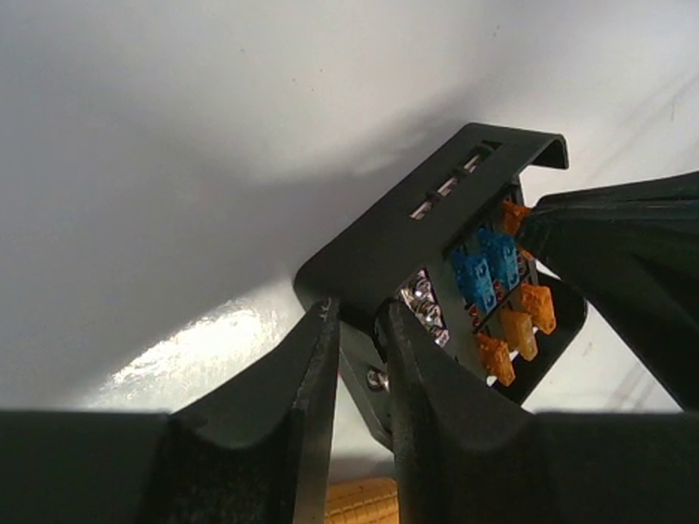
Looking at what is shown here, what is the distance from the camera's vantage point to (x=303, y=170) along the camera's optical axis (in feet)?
0.51

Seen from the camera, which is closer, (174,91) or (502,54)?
(174,91)

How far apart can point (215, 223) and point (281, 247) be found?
2.1 centimetres

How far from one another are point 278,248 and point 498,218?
0.07m

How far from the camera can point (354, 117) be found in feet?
0.53

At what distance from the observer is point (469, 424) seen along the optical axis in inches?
2.88

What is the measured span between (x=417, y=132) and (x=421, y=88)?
0.043 feet

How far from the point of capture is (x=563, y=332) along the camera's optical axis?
8.32 inches

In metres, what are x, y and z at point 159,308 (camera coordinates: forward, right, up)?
(0.139, -0.045, -0.011)

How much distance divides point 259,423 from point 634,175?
10.74 inches

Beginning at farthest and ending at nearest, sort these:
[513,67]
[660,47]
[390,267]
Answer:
[660,47] → [513,67] → [390,267]

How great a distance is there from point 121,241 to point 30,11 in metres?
0.05

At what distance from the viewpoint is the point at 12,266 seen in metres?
0.12

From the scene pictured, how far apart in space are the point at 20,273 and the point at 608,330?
30.0 centimetres

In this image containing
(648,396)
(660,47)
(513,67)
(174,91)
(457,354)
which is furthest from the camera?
(648,396)

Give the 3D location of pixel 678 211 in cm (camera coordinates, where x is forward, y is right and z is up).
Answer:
(13.3, 7.7, 1.2)

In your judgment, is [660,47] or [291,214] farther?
[660,47]

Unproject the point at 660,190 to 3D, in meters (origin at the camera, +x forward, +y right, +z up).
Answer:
(0.143, 0.078, 0.018)

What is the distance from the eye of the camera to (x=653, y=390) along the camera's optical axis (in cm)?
41.4

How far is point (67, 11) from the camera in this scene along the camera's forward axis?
4.24 inches

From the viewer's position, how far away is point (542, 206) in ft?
0.55

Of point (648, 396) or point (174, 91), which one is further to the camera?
point (648, 396)

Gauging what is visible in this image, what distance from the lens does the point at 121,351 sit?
13.6cm
